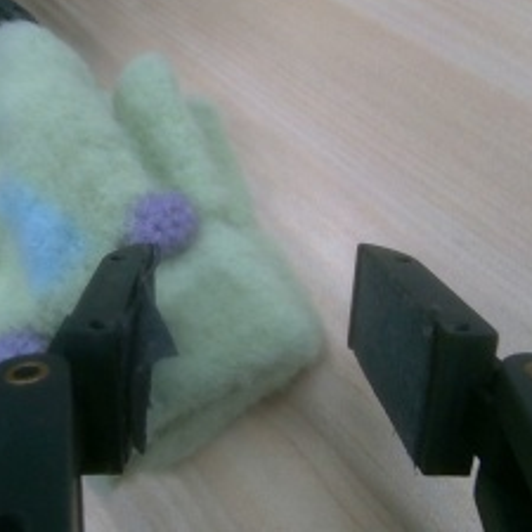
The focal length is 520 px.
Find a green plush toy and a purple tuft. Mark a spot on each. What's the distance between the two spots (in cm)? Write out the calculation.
Green plush toy: pixel (74, 173), depth ~ 10.8 cm
Purple tuft: pixel (164, 218), depth ~ 10.1 cm
Gap across the image ~ 2.2 cm
Depth gap = 10.8 - 10.1 = 0.7 cm
Distance = sqrt(gap across the image**2 + depth gap**2) = sqrt(2.2**2 + 0.7**2) = 2.3 cm
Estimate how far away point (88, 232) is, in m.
0.102
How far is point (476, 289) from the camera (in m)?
0.129
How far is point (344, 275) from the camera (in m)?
0.139
